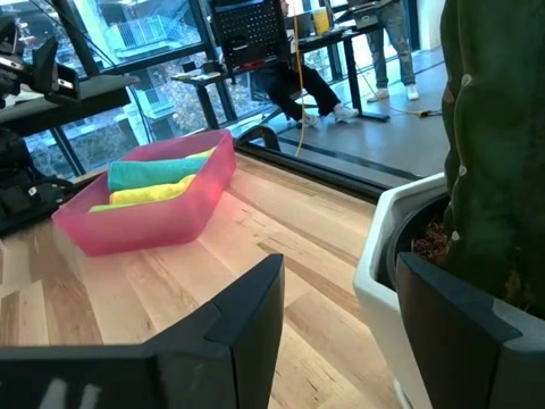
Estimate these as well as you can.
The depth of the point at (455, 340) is three inches.
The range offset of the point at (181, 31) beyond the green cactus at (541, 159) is one hundred fifty-nine inches.
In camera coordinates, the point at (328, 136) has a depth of one hundred thirty inches.
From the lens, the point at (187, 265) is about seventeen inches away.
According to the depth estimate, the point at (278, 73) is one hundred sixteen inches from the camera.
